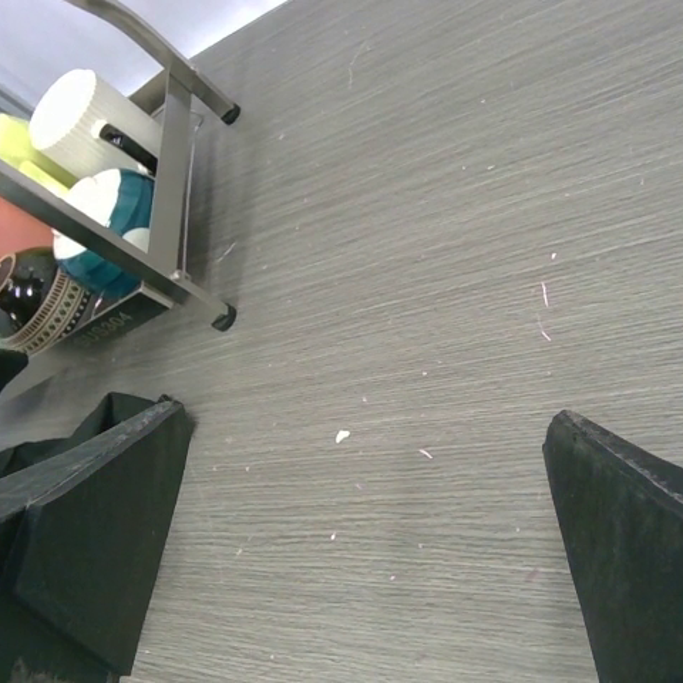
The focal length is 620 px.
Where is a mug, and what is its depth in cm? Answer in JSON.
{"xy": [96, 131], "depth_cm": 52.3}
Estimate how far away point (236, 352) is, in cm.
49.0
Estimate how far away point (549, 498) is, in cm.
30.4
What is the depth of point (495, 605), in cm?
30.0
